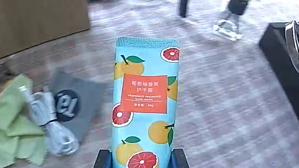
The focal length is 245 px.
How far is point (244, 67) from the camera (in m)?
0.328
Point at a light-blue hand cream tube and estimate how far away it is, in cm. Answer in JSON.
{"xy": [141, 126], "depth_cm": 11.5}
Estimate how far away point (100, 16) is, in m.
0.353
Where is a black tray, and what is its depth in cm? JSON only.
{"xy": [276, 50], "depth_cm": 31.3}
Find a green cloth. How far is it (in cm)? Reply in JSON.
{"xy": [6, 129], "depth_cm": 24.4}
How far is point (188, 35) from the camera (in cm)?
34.8
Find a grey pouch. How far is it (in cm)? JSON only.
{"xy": [74, 102], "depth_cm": 27.2}
